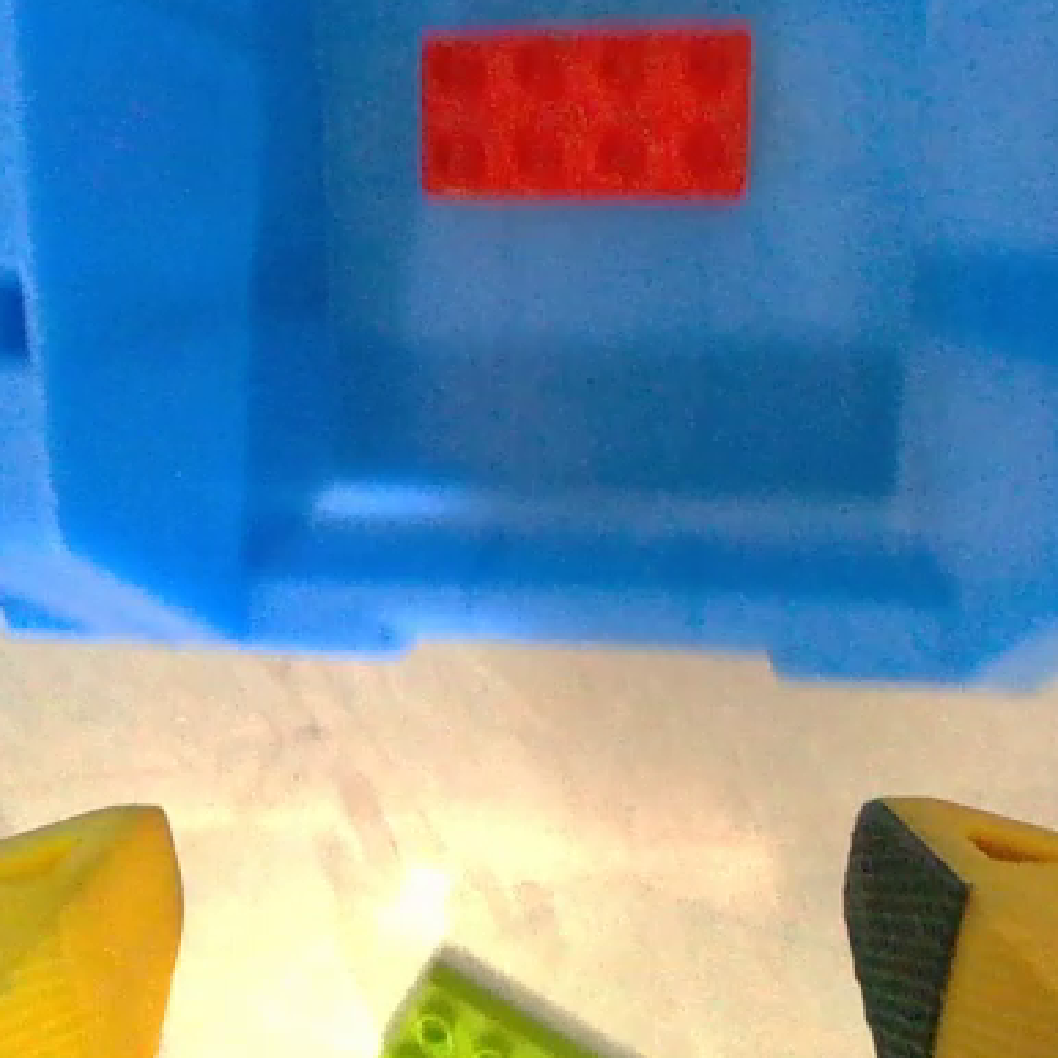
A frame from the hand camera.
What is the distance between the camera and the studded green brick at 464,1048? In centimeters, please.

Around 27.0cm

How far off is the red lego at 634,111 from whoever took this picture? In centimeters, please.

Around 21.0cm

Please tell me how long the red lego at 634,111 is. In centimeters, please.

Around 6.4cm

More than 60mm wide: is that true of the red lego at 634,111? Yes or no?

No

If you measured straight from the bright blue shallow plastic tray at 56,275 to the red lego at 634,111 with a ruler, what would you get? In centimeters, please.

Around 11.6cm

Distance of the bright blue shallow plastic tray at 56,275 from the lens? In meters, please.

Around 0.147m

